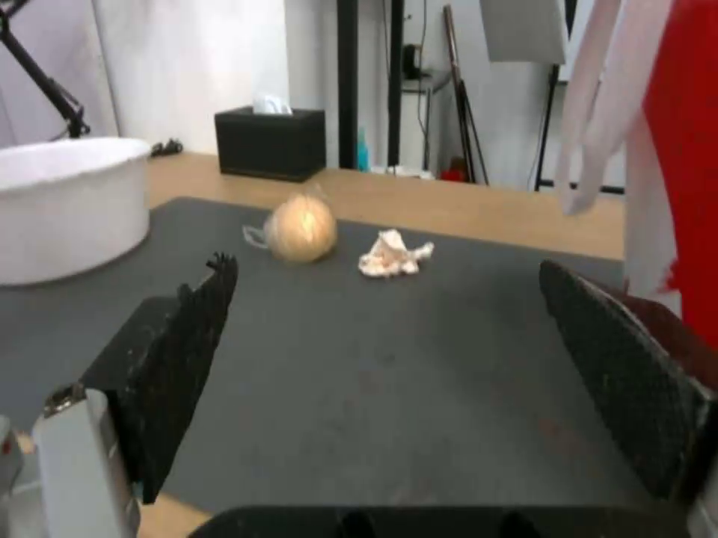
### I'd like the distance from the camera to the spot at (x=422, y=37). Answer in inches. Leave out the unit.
97.7

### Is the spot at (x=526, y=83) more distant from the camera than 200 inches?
No.

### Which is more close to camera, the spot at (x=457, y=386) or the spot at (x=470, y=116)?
spot at (x=457, y=386)

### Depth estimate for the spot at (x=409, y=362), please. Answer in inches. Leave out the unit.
12.8

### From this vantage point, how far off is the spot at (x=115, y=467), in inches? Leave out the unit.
2.6

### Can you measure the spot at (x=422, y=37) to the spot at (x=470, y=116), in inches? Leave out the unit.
21.6

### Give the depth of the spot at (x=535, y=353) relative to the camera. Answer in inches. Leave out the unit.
13.1

